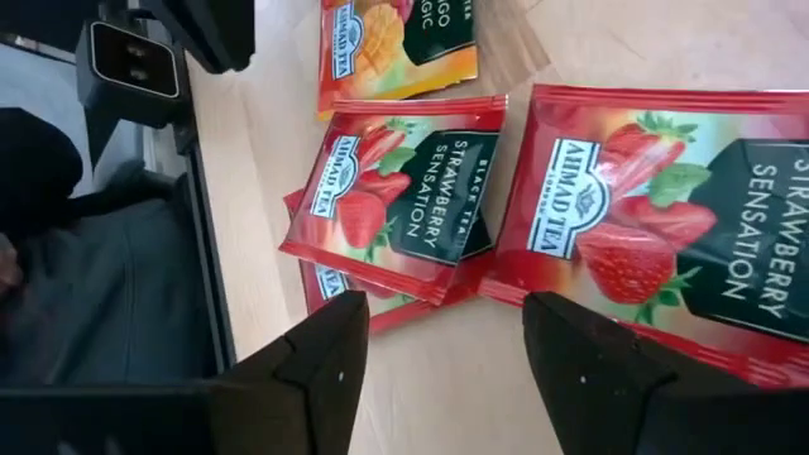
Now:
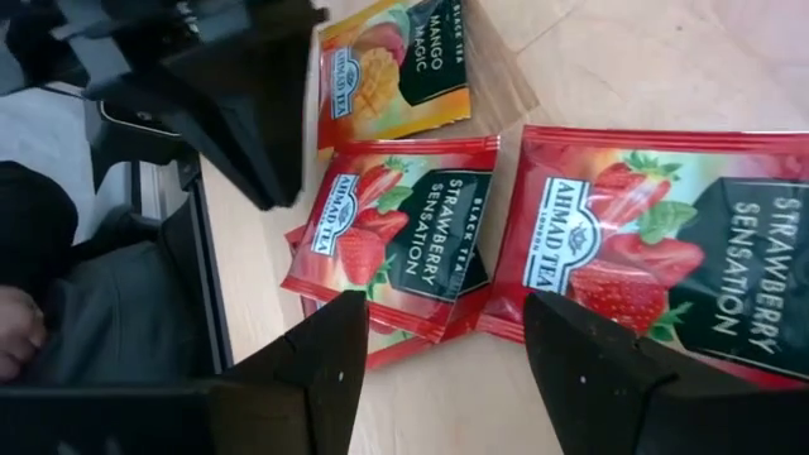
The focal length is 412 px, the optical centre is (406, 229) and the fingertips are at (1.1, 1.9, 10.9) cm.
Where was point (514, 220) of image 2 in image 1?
[520, 182]
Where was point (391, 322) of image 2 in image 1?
[391, 286]
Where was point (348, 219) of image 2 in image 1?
[348, 181]
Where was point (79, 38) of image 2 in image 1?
out of view
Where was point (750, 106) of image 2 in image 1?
[775, 64]
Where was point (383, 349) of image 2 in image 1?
[383, 313]
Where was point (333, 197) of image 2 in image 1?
[333, 159]
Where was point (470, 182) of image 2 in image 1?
[476, 143]
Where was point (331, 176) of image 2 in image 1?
[332, 137]
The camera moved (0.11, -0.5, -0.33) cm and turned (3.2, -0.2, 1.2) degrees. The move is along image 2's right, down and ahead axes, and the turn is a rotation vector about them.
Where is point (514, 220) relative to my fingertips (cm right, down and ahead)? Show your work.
Match in image 1: (520, 182)
Lens distortion: small
Without the rotation = (520, 182) rotated by (-3.2, 0.2, -1.2) degrees = (520, 203)
Shift in y = 203 − 220 = -17 px
Pixels from centre = 203 − 229 = -26 px
Depth = (focal length × move down − pixels from centre × move ahead) ÷ shift = (412 × (-0.5) − (-26) × (-0.33)) ÷ (-17) = (-206 − 8.58) ÷ (-17) = -214.58 ÷ (-17) = 12.6 cm
Right of the camera = (x − centre x) × depth ÷ focal length = (514 − 406) × 12.6 ÷ 412 = 3.3 cm
Down from the camera = (y − centre y) × depth ÷ focal length = (220 − 229) × 12.6 ÷ 412 = -0.3 cm
Offset = (right, down, depth) − fingertips = (3.3, -0.3, 12.6) − (1.1, 1.9, 10.9) = (2.2, -2.2, 1.7) cm
Is that point where the fingertips would close? no
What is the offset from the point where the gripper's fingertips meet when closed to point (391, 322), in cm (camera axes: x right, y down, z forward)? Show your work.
Match in image 1: (391, 286)
Lens distortion: small, but there's too little parallax to triangulate reliably
Depth by eye ≈ 13.4 cm
Right of the camera = (x − centre x) × depth ÷ focal length = (391 − 406) × 13.4 ÷ 412 = -0.5 cm
Down from the camera = (y − centre y) × depth ÷ focal length = (322 − 229) × 13.4 ÷ 412 = 3.0 cm
Offset = (right, down, depth) − fingertips = (-0.5, 3.0, 13.4) − (1.1, 1.9, 10.9) = (-1.6, 1.1, 2.5) cm
Is that point where the fingertips would close? no
